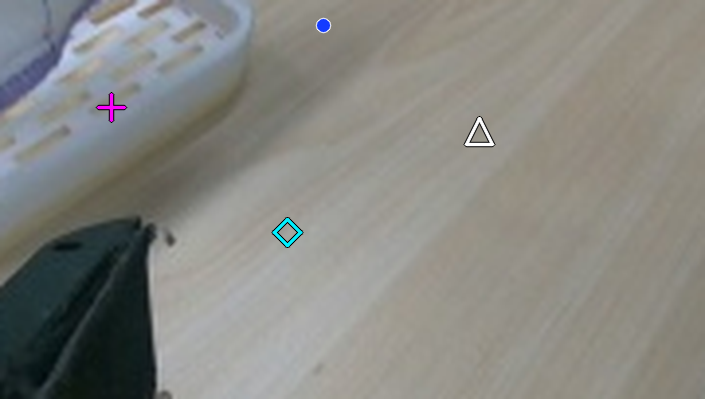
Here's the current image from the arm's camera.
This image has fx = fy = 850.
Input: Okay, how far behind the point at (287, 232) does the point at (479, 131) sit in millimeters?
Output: 51 millimetres
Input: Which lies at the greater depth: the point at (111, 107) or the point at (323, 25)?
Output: the point at (323, 25)
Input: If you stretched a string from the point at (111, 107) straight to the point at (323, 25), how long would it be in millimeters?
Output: 109 millimetres
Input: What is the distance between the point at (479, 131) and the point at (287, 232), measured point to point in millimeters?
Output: 97 millimetres
